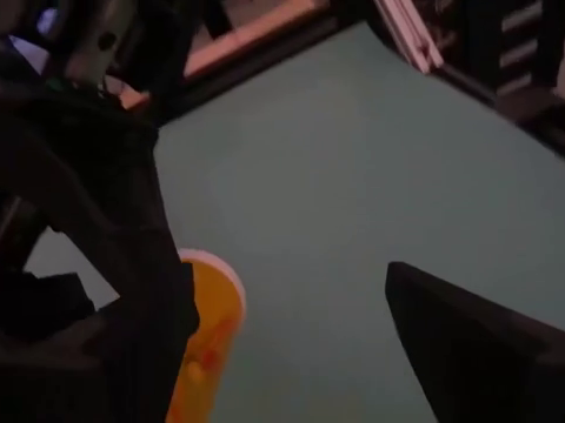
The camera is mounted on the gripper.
**Question:** What's the camera's distance to the spot at pixel <74, 303>?
a. 67mm
b. 418mm
c. 227mm
d. 123mm
**Answer:** d. 123mm

**Question:** Need depth of the spot at pixel <410, 89> from the camera.
a. 478mm
b. 284mm
**Answer:** b. 284mm

**Question:** So how far is the spot at pixel <74, 303> from the spot at pixel <409, 182>?
a. 325mm
b. 62mm
c. 108mm
d. 187mm
**Answer:** d. 187mm

**Question:** Which object has the greater depth, the spot at pixel <213, 208> or the spot at pixel <409, 182>?
a. the spot at pixel <409, 182>
b. the spot at pixel <213, 208>
**Answer:** b. the spot at pixel <213, 208>

